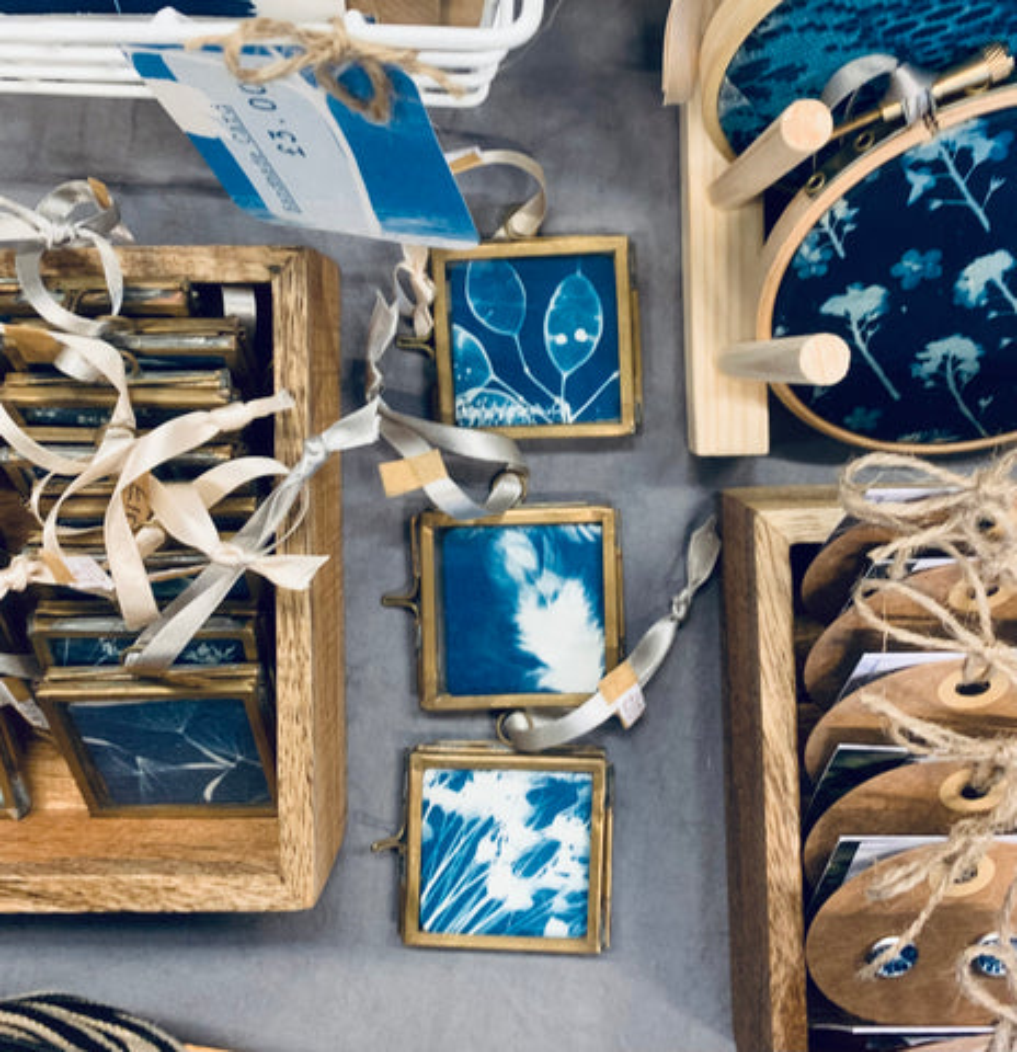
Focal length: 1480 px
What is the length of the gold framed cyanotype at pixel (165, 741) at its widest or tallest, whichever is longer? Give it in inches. approximately 3.1 in
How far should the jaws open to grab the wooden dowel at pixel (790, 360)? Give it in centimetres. approximately 1.3 cm
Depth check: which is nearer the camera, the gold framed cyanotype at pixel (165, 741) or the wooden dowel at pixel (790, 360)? the wooden dowel
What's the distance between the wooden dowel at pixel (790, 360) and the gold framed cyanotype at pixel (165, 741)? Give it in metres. approximately 0.243 m
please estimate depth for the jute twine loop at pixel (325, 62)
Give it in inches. approximately 13.8 in
